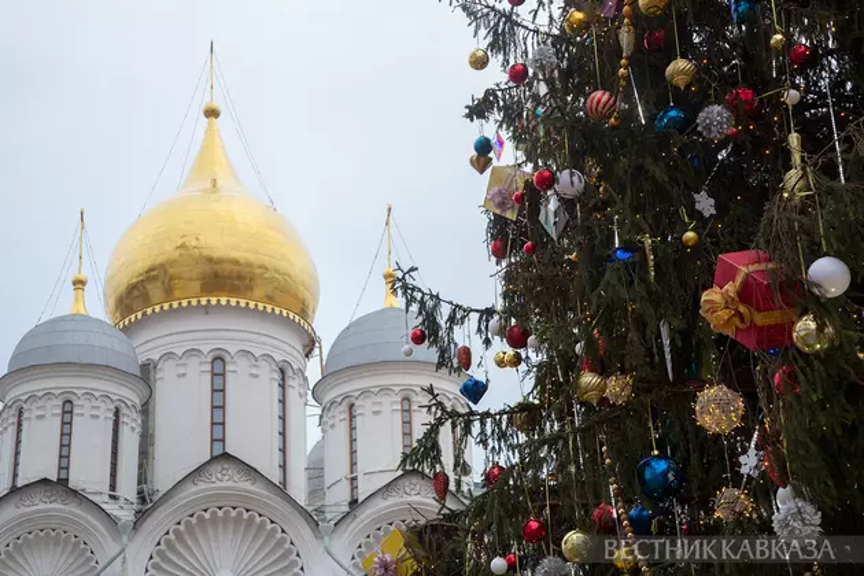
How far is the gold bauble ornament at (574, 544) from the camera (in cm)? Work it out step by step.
Opposite edges: (576, 529), (576, 563)
Actual span ≈ 15.4 cm
Apparent span = 563 − 529 = 34 px
Focal length ≈ 1260 px
Depth = focal length × actual span / apparent span = 1260 × 15.4 / 34 = 570.7 cm
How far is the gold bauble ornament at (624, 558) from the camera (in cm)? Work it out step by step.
Opposite edges: (625, 547), (625, 573)
Actual span ≈ 11.8 cm
Apparent span = 573 − 547 = 26 px
Depth = focal length × actual span / apparent span = 1260 × 11.8 / 26 = 571.8 cm
